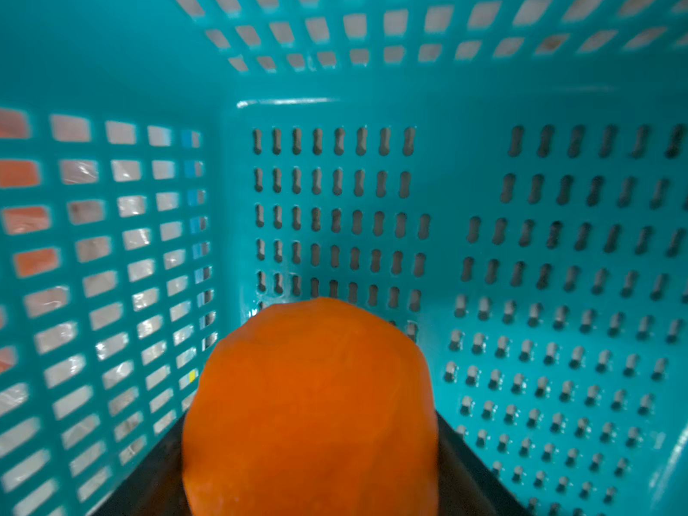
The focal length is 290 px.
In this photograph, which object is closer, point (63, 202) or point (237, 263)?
point (63, 202)

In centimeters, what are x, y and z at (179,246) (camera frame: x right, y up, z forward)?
(-7.1, 0.5, 11.7)

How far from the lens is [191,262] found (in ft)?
0.406

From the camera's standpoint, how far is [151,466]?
0.226 feet

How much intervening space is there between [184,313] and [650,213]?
0.182 meters

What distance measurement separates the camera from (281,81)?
11.3cm

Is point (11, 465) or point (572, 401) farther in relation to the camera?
point (572, 401)

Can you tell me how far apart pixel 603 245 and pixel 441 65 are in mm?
84

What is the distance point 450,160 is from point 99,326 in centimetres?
13.8

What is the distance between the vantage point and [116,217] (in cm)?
9.1

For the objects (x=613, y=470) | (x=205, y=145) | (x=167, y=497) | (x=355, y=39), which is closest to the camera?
(x=167, y=497)

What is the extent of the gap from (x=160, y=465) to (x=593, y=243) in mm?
155

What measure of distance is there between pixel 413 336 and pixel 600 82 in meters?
0.106

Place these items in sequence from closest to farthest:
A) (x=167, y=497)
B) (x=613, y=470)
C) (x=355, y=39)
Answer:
(x=167, y=497), (x=355, y=39), (x=613, y=470)

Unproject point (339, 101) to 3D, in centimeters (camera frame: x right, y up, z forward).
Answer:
(-0.2, 5.8, 11.5)

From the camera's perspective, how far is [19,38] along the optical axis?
0.060 m

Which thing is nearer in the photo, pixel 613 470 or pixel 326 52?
pixel 326 52

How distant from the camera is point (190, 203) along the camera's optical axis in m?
0.120

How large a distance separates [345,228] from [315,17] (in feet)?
0.229

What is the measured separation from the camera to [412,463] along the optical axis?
0.257 feet

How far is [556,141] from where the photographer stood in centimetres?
11.0

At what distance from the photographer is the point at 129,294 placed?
3.92 inches

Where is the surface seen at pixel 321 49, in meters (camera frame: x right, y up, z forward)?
(-0.008, 0.067, 0.100)
